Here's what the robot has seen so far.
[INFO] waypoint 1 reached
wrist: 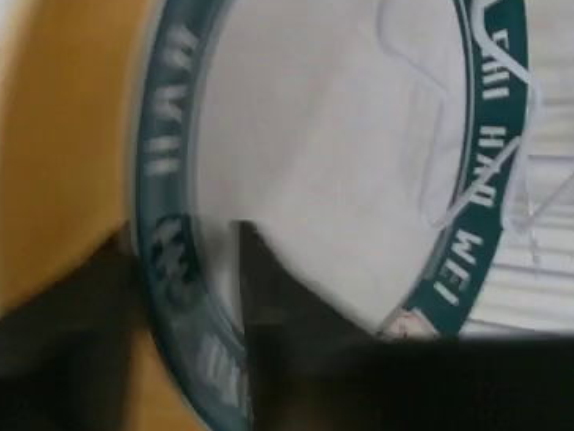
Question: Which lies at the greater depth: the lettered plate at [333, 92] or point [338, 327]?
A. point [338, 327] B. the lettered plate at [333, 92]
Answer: B. the lettered plate at [333, 92]

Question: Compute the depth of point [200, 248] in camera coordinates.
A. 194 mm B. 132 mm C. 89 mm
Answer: B. 132 mm

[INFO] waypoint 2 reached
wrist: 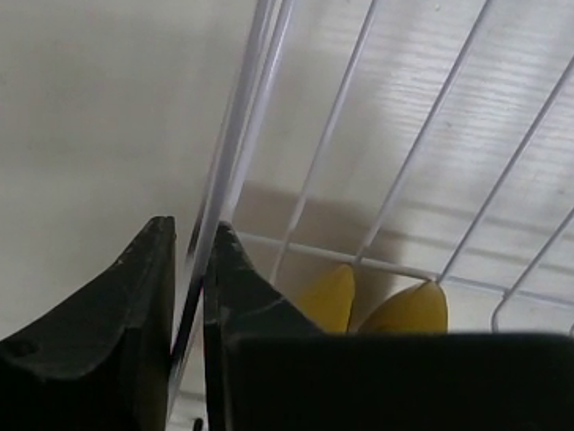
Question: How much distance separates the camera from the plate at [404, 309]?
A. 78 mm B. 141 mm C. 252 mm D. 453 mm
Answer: C. 252 mm

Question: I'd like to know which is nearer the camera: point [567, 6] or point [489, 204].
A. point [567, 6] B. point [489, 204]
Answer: A. point [567, 6]

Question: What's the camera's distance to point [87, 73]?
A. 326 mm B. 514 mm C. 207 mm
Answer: C. 207 mm

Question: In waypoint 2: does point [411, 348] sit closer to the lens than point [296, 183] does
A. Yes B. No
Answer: A. Yes

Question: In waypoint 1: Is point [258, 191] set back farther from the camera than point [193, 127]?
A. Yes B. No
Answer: A. Yes

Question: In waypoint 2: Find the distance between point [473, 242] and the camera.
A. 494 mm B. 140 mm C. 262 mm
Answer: C. 262 mm

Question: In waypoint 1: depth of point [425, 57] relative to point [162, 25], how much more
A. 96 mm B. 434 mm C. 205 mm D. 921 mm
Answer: A. 96 mm

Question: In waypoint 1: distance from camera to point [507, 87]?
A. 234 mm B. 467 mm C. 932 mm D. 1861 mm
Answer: A. 234 mm

